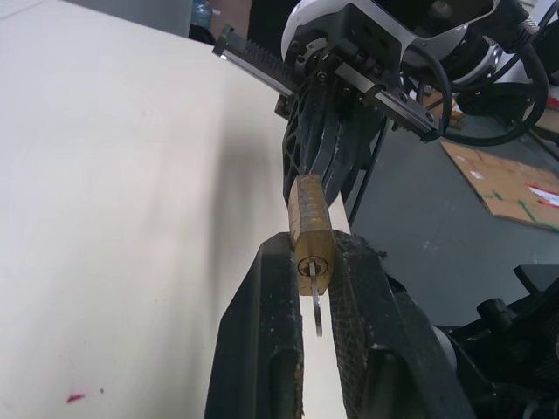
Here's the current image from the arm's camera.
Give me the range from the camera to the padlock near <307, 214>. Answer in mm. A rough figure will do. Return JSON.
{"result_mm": 89}
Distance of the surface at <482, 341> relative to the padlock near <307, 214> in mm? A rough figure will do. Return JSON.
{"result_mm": 530}
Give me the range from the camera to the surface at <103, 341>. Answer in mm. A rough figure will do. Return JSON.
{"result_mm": 172}
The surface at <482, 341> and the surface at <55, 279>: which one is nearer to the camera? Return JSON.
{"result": "surface at <55, 279>"}
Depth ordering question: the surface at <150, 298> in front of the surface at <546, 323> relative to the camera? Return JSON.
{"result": true}
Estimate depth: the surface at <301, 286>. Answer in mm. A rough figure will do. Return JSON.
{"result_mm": 93}
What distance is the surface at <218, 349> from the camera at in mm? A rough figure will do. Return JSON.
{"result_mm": 62}
